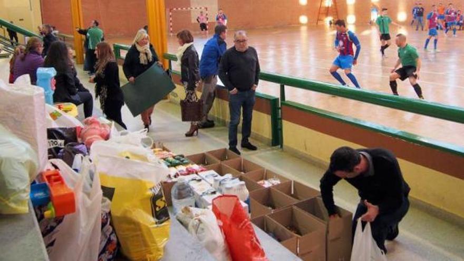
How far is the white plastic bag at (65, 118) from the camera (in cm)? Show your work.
Endpoints: (46, 124), (82, 123)
Physical size ≈ 26.0 cm
Size in the image = √((82 - 46)² + (124 - 123)²) = 36 px
Focal length ≈ 460 px
Distance from the camera = focal length · physical size / size in the image = 460 · 26.0 / 36 = 332.2 cm
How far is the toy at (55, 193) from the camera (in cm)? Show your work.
Endpoints: (52, 168), (52, 217)
Physical size ≈ 16.8 cm
Size in the image = 217 - 168 = 49 px
Distance from the camera = focal length · physical size / size in the image = 460 · 16.8 / 49 = 157.7 cm
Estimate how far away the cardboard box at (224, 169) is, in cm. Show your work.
Endpoints: (209, 164), (240, 177)
Physical size ≈ 31.3 cm
Size in the image = √((240 - 209)² + (177 - 164)²) = 34 px
Distance from the camera = focal length · physical size / size in the image = 460 · 31.3 / 34 = 423.5 cm
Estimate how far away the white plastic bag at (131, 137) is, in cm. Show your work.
Endpoints: (110, 133), (153, 140)
Physical size ≈ 21.9 cm
Size in the image = √((153 - 110)² + (140 - 133)²) = 44 px
Distance from the camera = focal length · physical size / size in the image = 460 · 21.9 / 44 = 229.0 cm
